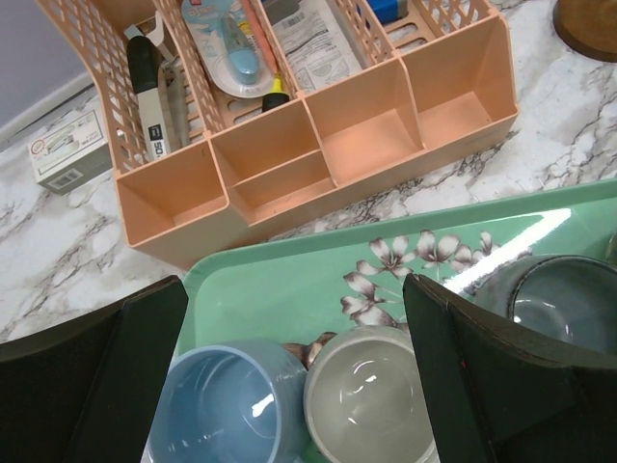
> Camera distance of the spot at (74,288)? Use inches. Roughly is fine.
Around 15 inches.
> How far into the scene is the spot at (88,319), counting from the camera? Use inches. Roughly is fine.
Somewhere near 4 inches.
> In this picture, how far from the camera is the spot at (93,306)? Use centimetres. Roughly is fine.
Close to 37 centimetres.
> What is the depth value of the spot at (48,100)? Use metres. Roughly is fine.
I'd say 0.47 metres.
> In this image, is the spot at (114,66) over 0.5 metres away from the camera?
No.
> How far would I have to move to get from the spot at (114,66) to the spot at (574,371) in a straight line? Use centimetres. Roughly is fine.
My estimate is 45 centimetres.
